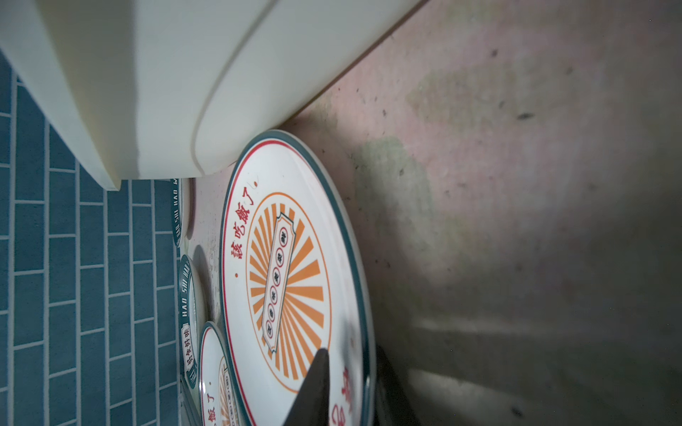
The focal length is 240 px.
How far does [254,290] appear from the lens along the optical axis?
18.1 cm

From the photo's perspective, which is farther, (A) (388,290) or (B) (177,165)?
(B) (177,165)

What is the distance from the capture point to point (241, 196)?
0.582 ft

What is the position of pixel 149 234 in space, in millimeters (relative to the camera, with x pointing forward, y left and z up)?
(576, 473, -27)

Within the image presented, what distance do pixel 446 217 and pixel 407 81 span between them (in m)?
0.046

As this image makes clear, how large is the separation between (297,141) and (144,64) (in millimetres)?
51

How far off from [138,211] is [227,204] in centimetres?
54.2

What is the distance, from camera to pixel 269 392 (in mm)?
162

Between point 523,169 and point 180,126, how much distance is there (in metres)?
0.134

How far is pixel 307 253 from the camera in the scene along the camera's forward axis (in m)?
0.122

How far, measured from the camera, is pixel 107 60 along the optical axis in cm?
6.2

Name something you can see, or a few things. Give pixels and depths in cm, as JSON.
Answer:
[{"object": "sunburst plate", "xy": [288, 276], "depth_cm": 14.0}]

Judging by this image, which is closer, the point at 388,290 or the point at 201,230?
the point at 388,290

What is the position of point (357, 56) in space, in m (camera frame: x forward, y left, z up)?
(0.090, -0.004, 0.058)

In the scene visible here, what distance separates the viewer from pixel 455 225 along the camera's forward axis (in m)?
0.072

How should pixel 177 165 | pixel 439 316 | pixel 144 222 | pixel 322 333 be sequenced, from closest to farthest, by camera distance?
1. pixel 439 316
2. pixel 322 333
3. pixel 177 165
4. pixel 144 222

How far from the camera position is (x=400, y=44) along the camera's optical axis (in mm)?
84

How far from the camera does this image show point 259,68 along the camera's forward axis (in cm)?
8.0
